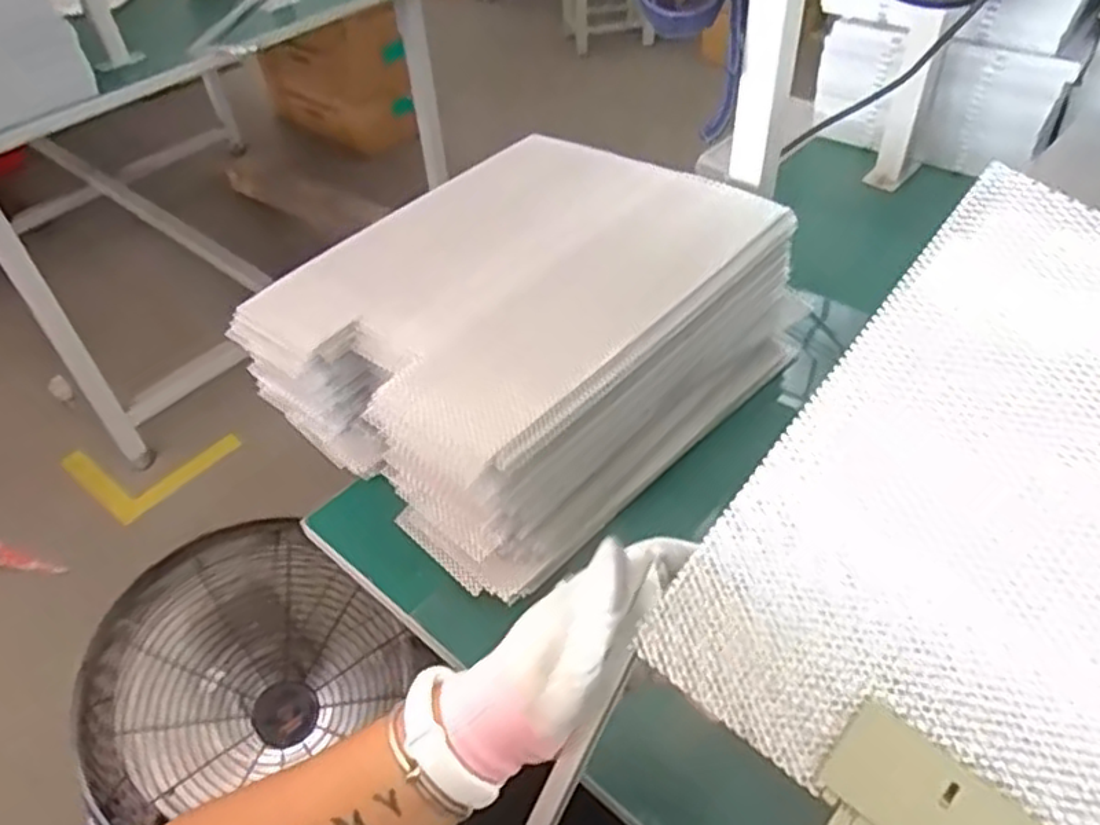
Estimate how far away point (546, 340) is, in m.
0.588
